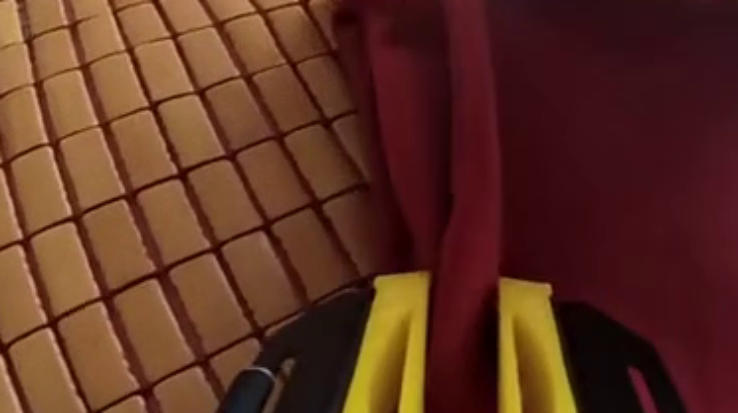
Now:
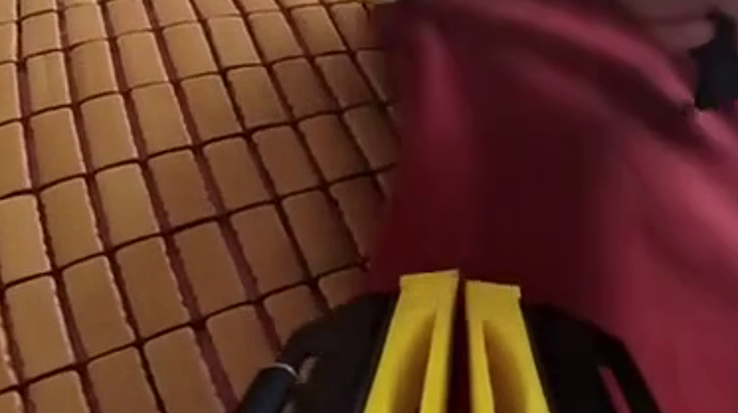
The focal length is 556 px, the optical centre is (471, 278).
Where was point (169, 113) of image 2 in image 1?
[104, 158]
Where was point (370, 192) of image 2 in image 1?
[316, 224]
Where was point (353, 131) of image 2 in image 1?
[295, 156]
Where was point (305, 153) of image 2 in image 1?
[245, 187]
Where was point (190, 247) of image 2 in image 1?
[132, 308]
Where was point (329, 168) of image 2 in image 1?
[271, 202]
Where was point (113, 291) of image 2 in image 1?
[61, 363]
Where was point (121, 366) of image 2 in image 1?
out of view
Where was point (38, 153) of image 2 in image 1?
out of view
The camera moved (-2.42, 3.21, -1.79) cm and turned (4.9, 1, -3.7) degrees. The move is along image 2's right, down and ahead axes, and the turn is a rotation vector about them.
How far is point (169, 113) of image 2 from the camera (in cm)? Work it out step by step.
Same point in image 1: (104, 158)
Lens distortion: too large to triangulate
Estimated depth ≈ 23.5 cm
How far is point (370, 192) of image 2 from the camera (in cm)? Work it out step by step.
Same point in image 1: (316, 224)
Lens distortion: small
With the camera's turn undone = (316, 224) rotated by (-4.9, -1, 3.7) degrees = (309, 261)
Parallax in y = 261 - 192 = 69 px
Pixels from centre = 261 - 278 = -17 px
Depth = (focal length × move down - pixels from centre × move ahead) / parallax = (556 × 3.21 - (-17) × (-1.79)) / 69 = (1784.76 - 30.43) / 69 = 1754.33 / 69 = 25.4 cm
